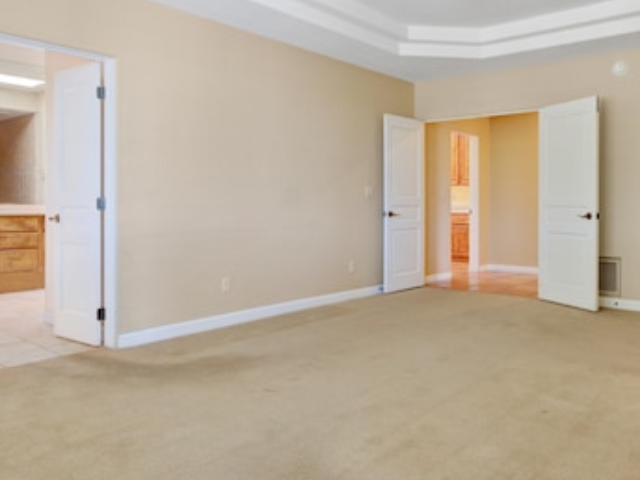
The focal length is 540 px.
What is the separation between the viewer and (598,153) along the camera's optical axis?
208 inches

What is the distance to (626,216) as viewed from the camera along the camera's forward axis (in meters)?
5.51

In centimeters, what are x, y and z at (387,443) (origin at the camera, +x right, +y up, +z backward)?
(32, -94, -253)

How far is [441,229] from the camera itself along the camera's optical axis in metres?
7.80

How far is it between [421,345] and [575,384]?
1240 mm

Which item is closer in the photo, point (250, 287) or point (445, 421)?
point (445, 421)

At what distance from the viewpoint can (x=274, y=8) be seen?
450 centimetres

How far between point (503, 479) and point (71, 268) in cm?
373

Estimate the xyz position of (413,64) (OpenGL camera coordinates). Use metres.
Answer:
(1.12, 2.07, -6.19)

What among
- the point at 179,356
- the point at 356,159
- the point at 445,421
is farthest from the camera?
the point at 356,159

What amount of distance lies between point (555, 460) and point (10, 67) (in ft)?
25.0

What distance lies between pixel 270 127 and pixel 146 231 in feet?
5.42

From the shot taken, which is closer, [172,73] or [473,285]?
[172,73]

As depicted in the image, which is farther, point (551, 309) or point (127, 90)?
point (551, 309)

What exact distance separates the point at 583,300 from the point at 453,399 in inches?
124

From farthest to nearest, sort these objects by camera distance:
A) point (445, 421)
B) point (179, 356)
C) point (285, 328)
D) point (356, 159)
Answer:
point (356, 159), point (285, 328), point (179, 356), point (445, 421)

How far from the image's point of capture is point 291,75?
554 cm

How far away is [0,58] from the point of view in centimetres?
677

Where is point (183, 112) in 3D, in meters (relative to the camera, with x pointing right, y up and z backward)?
(-1.15, 1.10, -4.65)

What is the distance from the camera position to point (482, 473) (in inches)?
88.0

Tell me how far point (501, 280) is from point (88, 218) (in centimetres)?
555

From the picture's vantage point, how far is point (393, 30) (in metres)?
5.58

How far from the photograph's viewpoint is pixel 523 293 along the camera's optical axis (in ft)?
21.5
